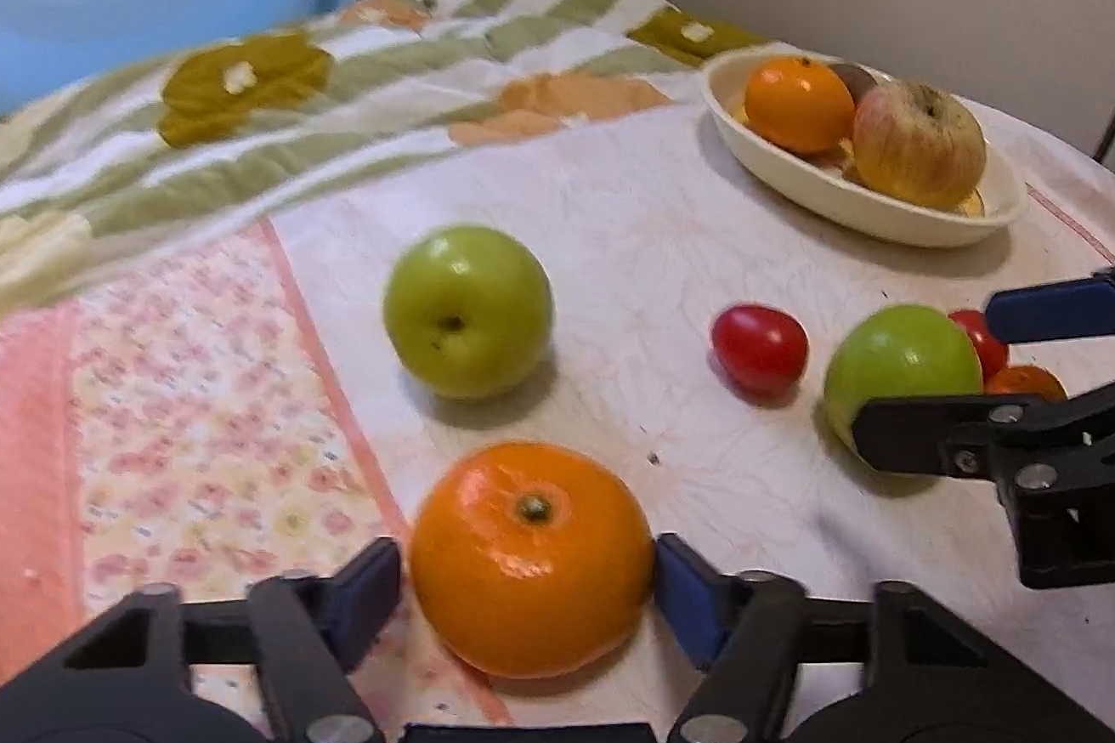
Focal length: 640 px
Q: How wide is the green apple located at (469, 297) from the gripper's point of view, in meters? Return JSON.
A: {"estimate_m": 0.051}
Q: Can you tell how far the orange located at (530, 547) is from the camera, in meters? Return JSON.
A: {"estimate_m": 0.131}
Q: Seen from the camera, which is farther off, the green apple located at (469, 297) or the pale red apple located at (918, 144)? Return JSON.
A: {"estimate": "pale red apple"}
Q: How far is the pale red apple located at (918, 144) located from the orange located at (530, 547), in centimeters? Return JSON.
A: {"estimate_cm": 25.5}
